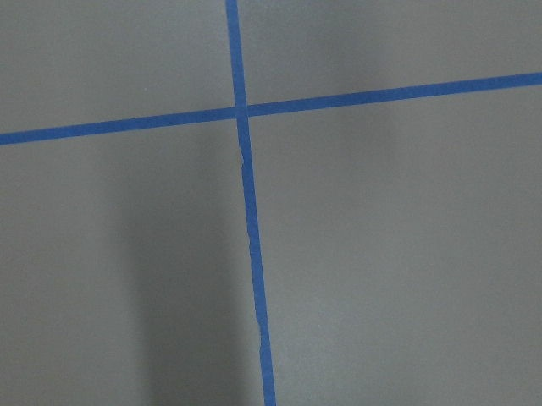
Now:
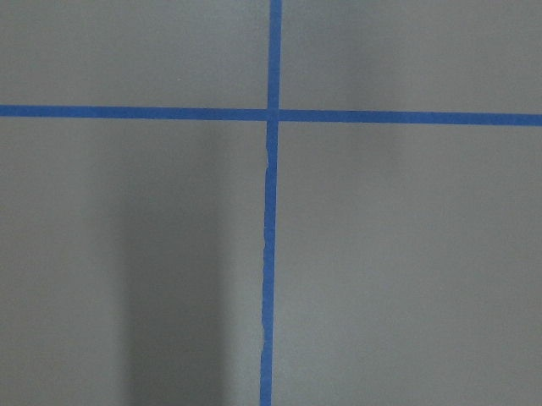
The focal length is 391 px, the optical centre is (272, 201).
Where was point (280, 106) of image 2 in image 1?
[248, 102]
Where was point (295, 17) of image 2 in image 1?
[251, 11]
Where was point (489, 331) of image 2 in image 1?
[487, 302]
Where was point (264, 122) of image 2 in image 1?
[234, 119]
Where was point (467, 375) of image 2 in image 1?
[470, 349]
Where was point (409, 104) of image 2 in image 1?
[377, 83]
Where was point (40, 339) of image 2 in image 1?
[44, 358]
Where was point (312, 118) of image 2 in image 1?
[281, 110]
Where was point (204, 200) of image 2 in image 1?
[185, 204]
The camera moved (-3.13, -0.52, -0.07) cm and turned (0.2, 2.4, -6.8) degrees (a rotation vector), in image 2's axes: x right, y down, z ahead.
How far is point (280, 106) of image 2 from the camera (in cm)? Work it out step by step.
In image 1: (248, 102)
Lens distortion: small
Corrected for the turn = (248, 102) rotated by (-0.2, -2.4, 6.8) degrees = (243, 100)
Parallax in x = 243 - 280 = -37 px
Pixels from centre = 243 - 272 = -29 px
Depth = (focal length × move right - pixels from centre × move ahead) / parallax = (391 × (-3.13) - (-29) × (-0.07)) / (-37) = (-1223.83 - 2.03) / (-37) = -1225.86 / (-37) = 33.1 cm
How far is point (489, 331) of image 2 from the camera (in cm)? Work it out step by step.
In image 1: (487, 302)
Lens distortion: small
Corrected for the turn = (487, 302) rotated by (-0.2, -2.4, 6.8) degrees = (453, 325)
Parallax in x = 453 - 489 = -36 px
Pixels from centre = 453 - 272 = 181 px
Depth = (focal length × move right - pixels from centre × move ahead) / parallax = (391 × (-3.13) - 181 × (-0.07)) / (-36) = (-1223.83 - (-12.67)) / (-36) = -1211.16 / (-36) = 33.6 cm
